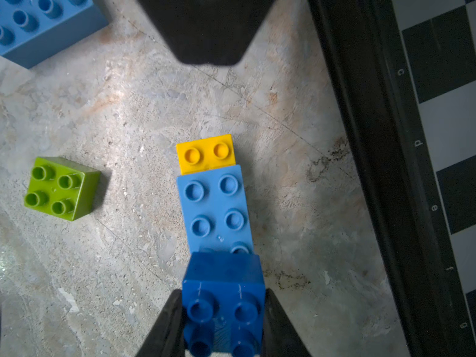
> To back away from the chequered board seen at (453, 33), should the gripper move toward the right or left side of the image?
(a) left (b) right
a
> With sorted(objs, key=lambda o: -o.x), would the chequered board seen at (453, 33) appear after or before a detection at the image's centre column?
(a) after (b) before
b
